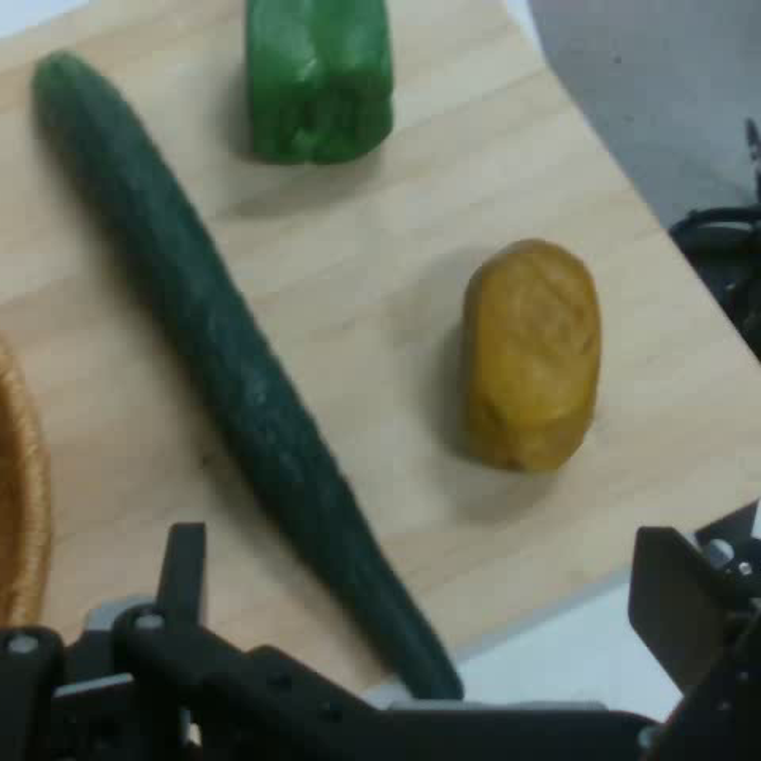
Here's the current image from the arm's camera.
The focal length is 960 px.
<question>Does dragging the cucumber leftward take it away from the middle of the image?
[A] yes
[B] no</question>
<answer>[A]</answer>
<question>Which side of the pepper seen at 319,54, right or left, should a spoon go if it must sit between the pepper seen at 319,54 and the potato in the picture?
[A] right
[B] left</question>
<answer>[A]</answer>
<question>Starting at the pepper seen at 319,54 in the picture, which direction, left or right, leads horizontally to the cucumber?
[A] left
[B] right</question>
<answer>[A]</answer>
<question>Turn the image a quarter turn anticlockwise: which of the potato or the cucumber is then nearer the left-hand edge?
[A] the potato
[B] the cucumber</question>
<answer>[B]</answer>
